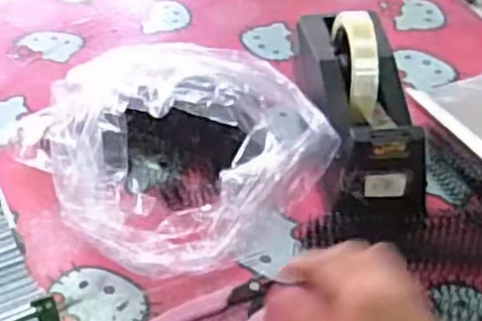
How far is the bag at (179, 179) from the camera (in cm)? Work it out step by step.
Edges: (84, 241), (265, 62)
Real size ~ 20.5 cm
Size in pixels = sqrt((265 - 84)**2 + (241 - 62)**2) = 255 px
Focal length ~ 700 px
Depth = focal length * real size / size in pixels = 700 * 20.5 / 255 = 56.3 cm
